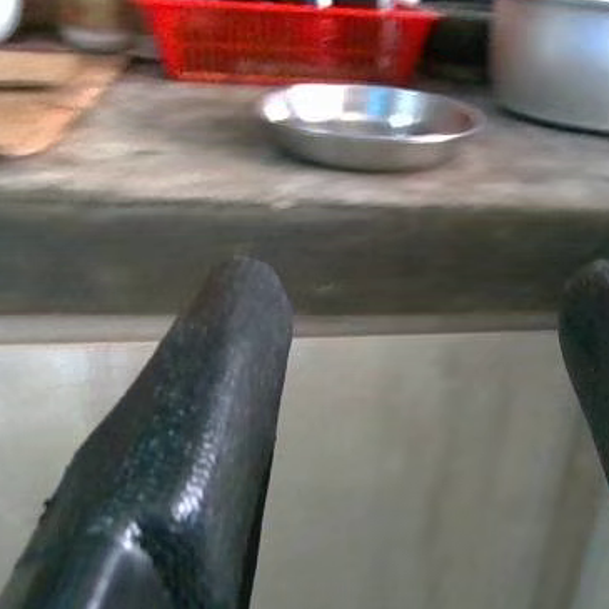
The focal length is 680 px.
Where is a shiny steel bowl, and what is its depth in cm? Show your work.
Location: (402, 122)
Edge pixels: (267, 124), (473, 132)
Apparent span = √((473 − 267)² + (132 − 124)²) = 206 px
Real span ≈ 15.7 cm
Depth = focal length × real span ÷ apparent span = 680 × 15.7 ÷ 206 = 51.8 cm
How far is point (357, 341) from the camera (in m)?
0.451
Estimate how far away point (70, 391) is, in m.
0.428
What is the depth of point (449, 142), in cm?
46.1
